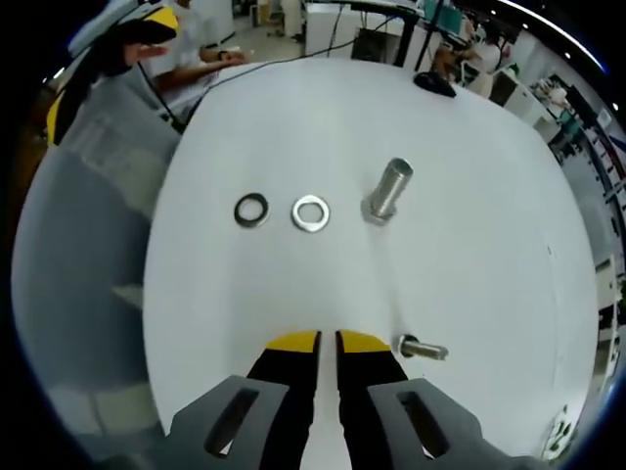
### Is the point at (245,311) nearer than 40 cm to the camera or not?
yes

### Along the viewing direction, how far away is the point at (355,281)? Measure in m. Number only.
0.166

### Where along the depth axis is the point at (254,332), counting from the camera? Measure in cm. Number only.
14.7

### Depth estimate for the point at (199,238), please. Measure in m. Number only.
0.173

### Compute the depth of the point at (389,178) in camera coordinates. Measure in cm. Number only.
13.7

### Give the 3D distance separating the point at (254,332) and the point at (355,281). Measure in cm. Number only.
9.1

